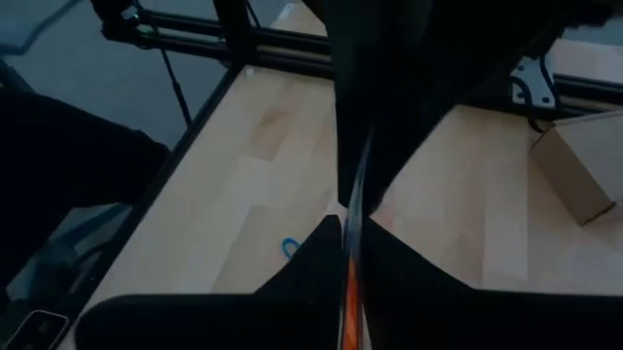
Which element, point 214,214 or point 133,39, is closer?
point 214,214

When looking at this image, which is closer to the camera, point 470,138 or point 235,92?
point 470,138

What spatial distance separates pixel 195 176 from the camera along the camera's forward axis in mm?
402

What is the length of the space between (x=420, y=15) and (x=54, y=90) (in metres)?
2.172

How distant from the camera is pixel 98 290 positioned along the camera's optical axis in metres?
0.331

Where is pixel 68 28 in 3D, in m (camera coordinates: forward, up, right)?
(1.990, 0.940, -1.566)

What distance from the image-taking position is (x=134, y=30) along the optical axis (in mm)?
560

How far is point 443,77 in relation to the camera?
6.7 cm

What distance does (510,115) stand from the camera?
42.4 centimetres

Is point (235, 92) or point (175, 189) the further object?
point (235, 92)

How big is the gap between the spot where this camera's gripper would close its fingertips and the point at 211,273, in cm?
26.8

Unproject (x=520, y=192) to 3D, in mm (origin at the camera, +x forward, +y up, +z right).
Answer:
(362, -18, 238)

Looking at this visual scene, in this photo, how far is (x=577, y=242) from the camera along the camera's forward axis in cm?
32.8

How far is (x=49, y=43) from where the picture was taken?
191.2 centimetres

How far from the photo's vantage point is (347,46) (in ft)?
0.245

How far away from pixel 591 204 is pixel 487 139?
130 mm

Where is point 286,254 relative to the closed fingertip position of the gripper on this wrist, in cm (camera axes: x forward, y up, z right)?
(23.1, -6.5, -4.0)

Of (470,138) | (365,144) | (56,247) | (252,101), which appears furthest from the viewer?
(56,247)

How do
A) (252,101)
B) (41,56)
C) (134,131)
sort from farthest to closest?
(41,56), (134,131), (252,101)

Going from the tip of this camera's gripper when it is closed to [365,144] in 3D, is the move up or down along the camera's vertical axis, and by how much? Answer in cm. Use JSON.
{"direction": "up", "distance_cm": 2.7}

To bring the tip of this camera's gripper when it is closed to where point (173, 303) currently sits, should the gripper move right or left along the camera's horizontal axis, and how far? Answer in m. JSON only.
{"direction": "left", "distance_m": 0.027}

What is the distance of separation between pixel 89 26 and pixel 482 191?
249.7 centimetres

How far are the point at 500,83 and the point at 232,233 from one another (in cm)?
39.3

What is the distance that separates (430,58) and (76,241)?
119.0cm

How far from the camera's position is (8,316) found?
0.270m

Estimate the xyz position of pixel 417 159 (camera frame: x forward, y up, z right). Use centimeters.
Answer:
(39.5, 2.0, 12.8)

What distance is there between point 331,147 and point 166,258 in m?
0.235
